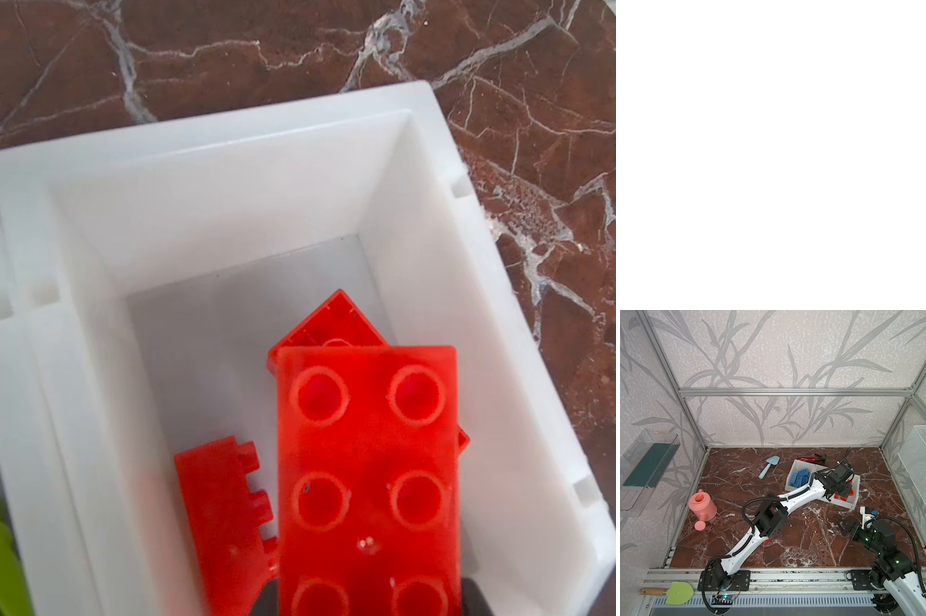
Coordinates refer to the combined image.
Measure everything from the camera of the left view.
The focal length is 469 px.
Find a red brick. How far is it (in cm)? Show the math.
Location: (369, 491)
Edges: (280, 545), (458, 543)
Span in pixels = sqrt((458 - 280)^2 + (545 - 543)^2) = 178 px
Actual span ≈ 3.0 cm
Distance = focal length * actual span / span in pixels = 469 * 3.0 / 178 = 7.9 cm
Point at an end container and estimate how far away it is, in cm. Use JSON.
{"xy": [501, 331], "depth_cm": 13.3}
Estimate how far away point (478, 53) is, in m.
0.257
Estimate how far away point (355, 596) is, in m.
0.077
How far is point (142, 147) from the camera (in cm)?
11.7
